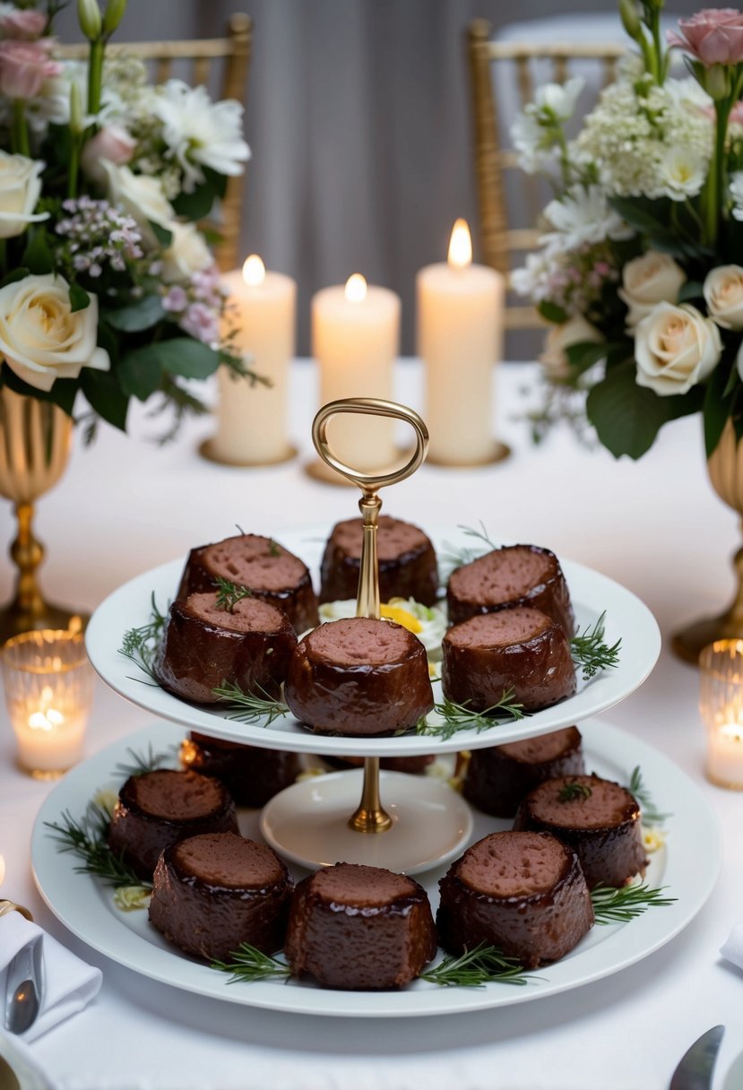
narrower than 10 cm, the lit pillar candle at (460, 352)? yes
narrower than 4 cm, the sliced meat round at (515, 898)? no
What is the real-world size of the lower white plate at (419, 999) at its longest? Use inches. 12.0 in
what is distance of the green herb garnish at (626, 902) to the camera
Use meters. 1.018 m
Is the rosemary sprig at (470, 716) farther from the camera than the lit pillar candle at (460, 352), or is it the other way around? the lit pillar candle
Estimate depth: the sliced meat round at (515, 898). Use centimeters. 95.5 cm
